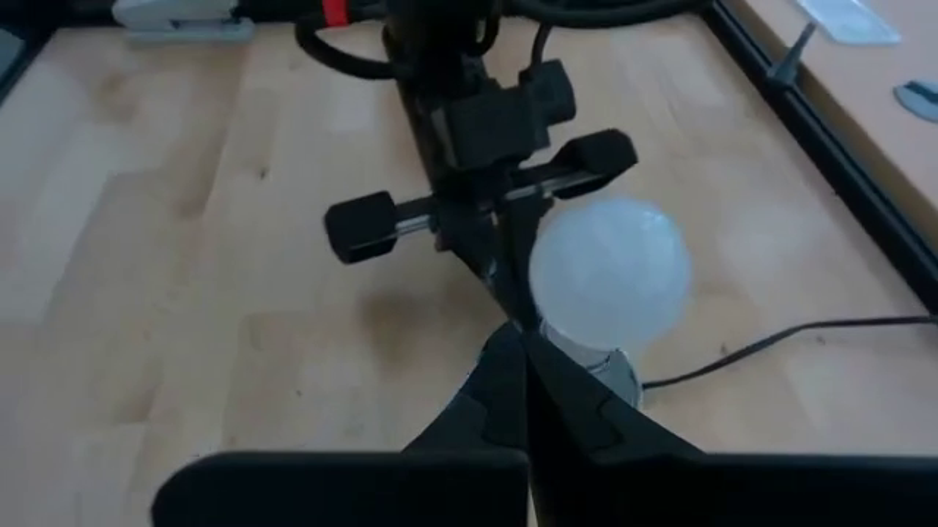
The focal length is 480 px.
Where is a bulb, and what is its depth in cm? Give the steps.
Position in the image: (610, 258)
Endpoints: (537, 305), (689, 257)
Span in pixels = √((689 - 537)² + (305 - 257)²) = 159 px
Physical span ≈ 6.0 cm
Distance = focal length × physical span / span in pixels = 480 × 6.0 / 159 = 18.1 cm
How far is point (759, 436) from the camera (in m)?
0.294
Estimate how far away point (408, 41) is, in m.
0.244
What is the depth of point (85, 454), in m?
0.262
